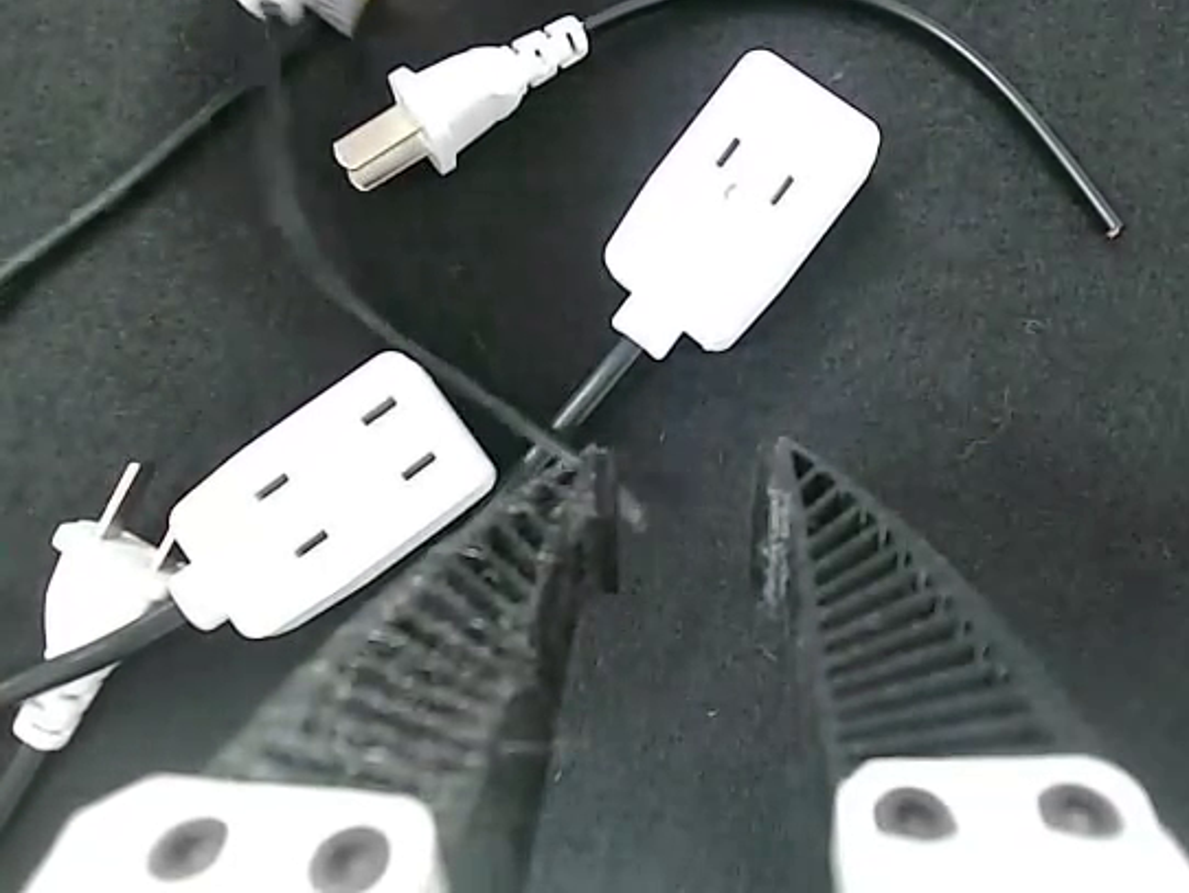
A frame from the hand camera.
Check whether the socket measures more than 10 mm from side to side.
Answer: Yes
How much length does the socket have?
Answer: 56 mm
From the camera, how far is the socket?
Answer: 174 mm
